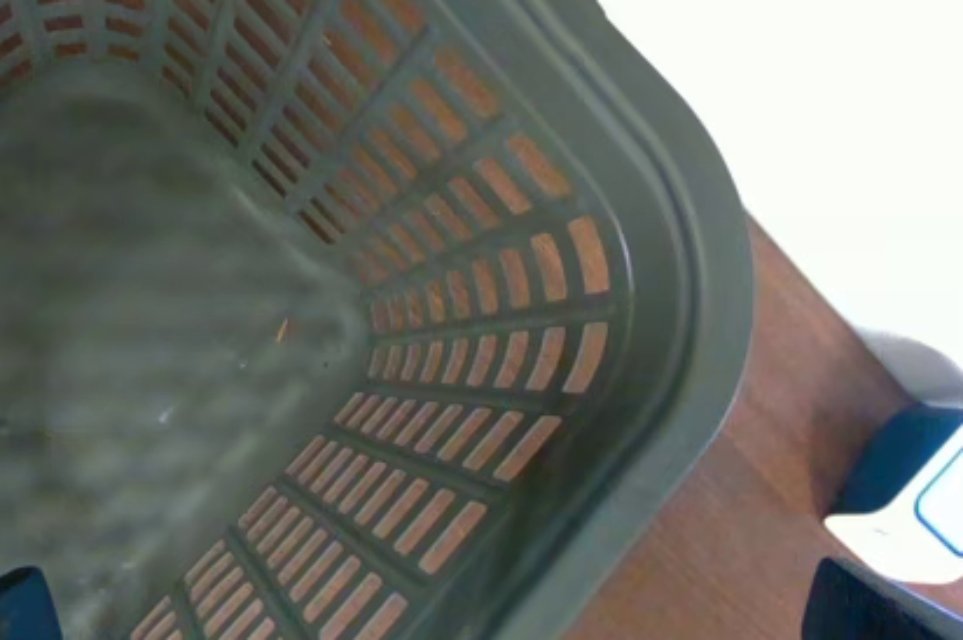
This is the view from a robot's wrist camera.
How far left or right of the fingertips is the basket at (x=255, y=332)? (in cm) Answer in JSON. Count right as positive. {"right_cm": -10.1}
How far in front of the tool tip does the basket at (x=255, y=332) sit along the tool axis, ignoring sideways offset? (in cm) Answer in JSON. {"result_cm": 30.9}
